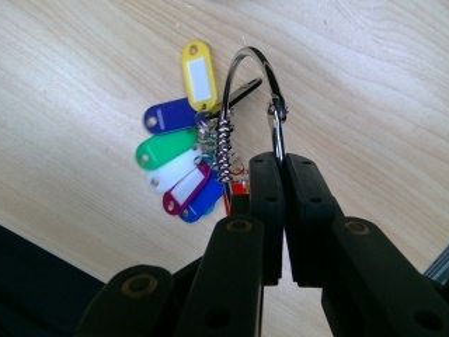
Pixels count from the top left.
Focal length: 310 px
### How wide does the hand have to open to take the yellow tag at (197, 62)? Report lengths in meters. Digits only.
0.020

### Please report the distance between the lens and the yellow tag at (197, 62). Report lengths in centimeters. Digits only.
20.2

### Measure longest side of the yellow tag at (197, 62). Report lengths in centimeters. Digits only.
4.6

